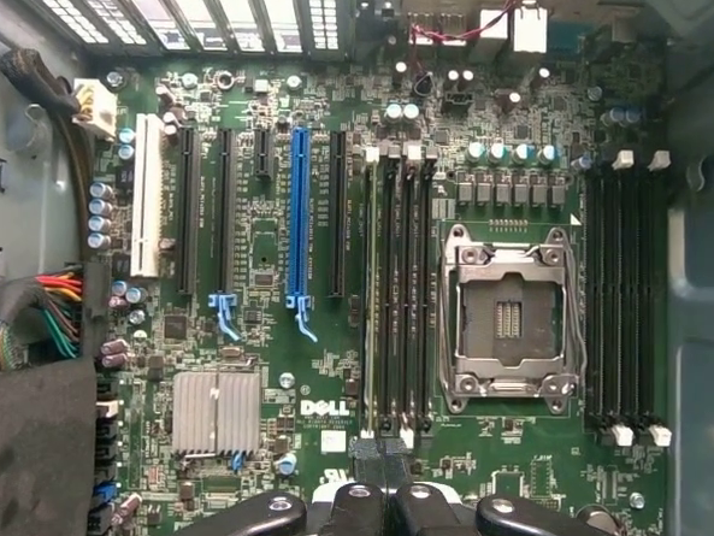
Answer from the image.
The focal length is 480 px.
**Depth of the silver processor socket near [509, 323] from the viewer?
(A) 44 cm
(B) 74 cm
(C) 26 cm**
(C) 26 cm

**In three-dimensional space, how far apart are the green motherboard near [275, 218] and the silver processor socket near [509, 323]?
(A) 14 cm
(B) 26 cm
(C) 48 cm**
(A) 14 cm

**In this image, which is closer: the point at [28, 288] or the ribbed heatsink near [218, 408]?
(A) the ribbed heatsink near [218, 408]
(B) the point at [28, 288]**
(B) the point at [28, 288]

**how far away is the point at [100, 146] from the camera in this shot
(A) 26 cm
(B) 9 cm
(C) 5 cm
(D) 15 cm**
(A) 26 cm

**Quick check: how far is the ribbed heatsink near [218, 408] from the point at [28, 288]?
(A) 5 cm
(B) 11 cm
(C) 21 cm
(D) 3 cm**
(B) 11 cm

**In this picture, how far from the camera is the green motherboard near [275, 218]?
(A) 26 cm
(B) 54 cm
(C) 38 cm
(D) 77 cm**
(A) 26 cm

